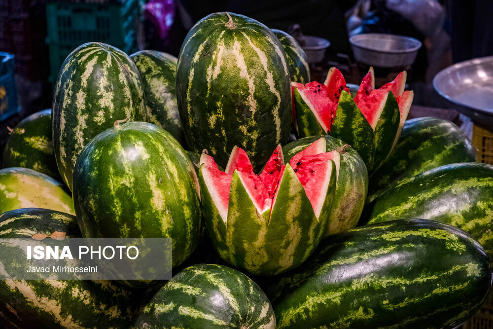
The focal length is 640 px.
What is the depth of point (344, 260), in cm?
127.6
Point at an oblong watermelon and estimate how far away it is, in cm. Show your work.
Location: (234, 88)
Edges: (222, 12), (256, 167)
Span in pixels = sqrt((256 - 222)^2 + (167 - 12)^2) = 159 px
Physical span ≈ 32.7 cm
Depth = focal length * physical span / span in pixels = 640 * 32.7 / 159 = 131.6 cm
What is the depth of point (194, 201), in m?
1.252
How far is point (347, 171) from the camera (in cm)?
129.7
